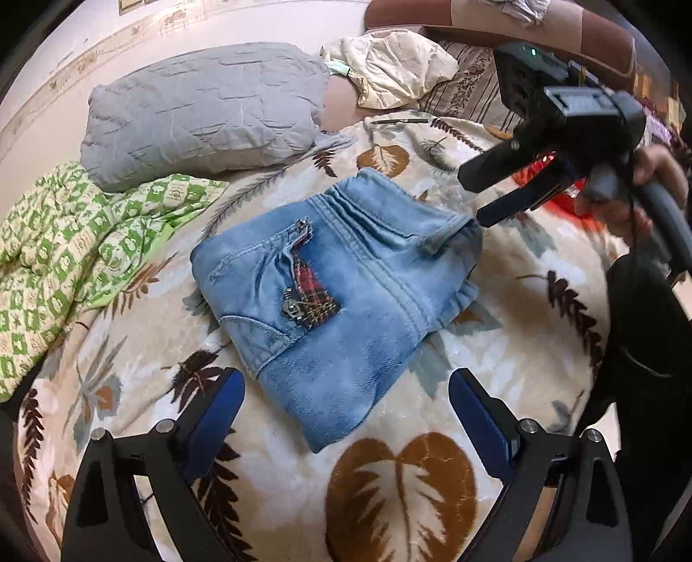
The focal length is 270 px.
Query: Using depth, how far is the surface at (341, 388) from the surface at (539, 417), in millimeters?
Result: 164 mm
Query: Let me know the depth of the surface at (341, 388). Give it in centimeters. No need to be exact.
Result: Around 14 cm.
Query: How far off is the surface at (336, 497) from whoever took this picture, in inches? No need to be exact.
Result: About 6 in from the camera.
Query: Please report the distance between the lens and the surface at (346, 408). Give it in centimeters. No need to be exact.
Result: About 14 cm from the camera.
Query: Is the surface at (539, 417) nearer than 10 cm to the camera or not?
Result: no
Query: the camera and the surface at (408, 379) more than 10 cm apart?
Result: yes
